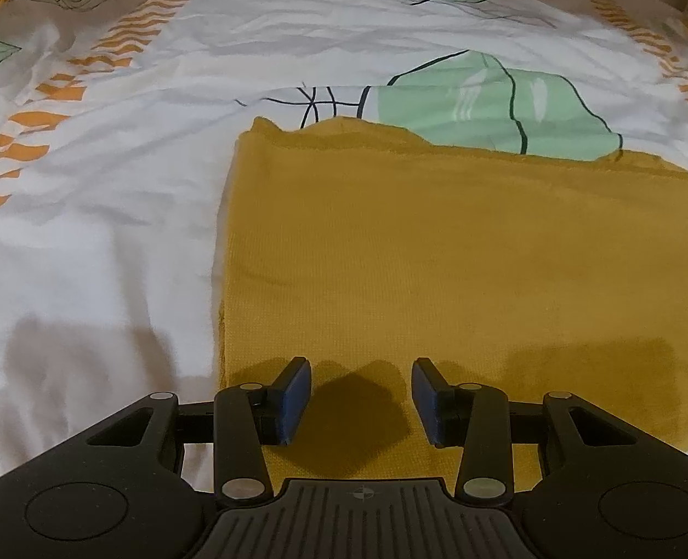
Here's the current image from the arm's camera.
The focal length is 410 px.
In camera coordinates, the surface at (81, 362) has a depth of 15.8cm.
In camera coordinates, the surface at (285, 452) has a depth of 14.4cm.
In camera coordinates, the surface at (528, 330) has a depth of 18.1cm.
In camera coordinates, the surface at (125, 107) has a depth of 27.5cm.
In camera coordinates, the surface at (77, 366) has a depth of 15.6cm.
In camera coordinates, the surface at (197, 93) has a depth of 28.9cm.
